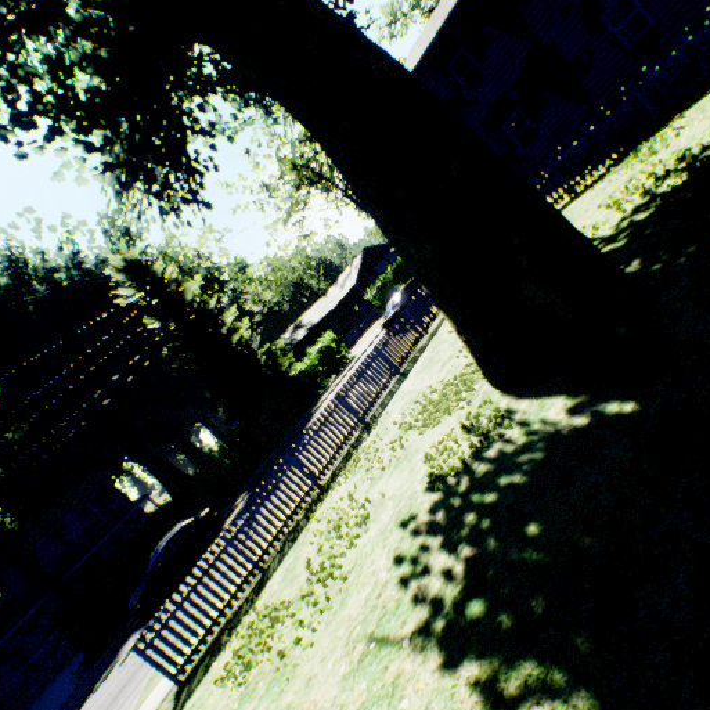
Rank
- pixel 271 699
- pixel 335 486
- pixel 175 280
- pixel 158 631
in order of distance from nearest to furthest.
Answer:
pixel 271 699 < pixel 158 631 < pixel 335 486 < pixel 175 280

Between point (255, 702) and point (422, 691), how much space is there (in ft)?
11.2

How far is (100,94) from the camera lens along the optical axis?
1075cm

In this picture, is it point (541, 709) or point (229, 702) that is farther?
point (229, 702)

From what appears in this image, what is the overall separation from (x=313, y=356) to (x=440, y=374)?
23.2m

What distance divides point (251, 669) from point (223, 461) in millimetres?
21248

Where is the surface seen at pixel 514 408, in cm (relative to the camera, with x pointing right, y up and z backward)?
(234, -80, -638)

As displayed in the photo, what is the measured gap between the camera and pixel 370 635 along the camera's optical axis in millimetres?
4956

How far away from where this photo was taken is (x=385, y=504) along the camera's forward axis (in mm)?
7507

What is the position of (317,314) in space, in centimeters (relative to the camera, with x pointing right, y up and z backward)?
(-430, 462, -5261)

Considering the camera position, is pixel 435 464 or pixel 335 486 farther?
pixel 335 486

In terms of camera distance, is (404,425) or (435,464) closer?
(435,464)

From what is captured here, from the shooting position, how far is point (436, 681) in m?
3.68

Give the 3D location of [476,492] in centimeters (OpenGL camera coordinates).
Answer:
(154, -173, -547)

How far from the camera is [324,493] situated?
1088cm

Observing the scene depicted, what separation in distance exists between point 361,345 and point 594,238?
29.4 metres

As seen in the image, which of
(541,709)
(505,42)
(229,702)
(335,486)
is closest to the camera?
(541,709)

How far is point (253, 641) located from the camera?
755cm

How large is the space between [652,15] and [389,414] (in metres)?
17.2

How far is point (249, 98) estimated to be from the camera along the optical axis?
1777 cm

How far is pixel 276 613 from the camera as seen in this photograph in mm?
7567

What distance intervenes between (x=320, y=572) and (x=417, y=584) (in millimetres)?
2984

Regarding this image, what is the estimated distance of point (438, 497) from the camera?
20.3 ft
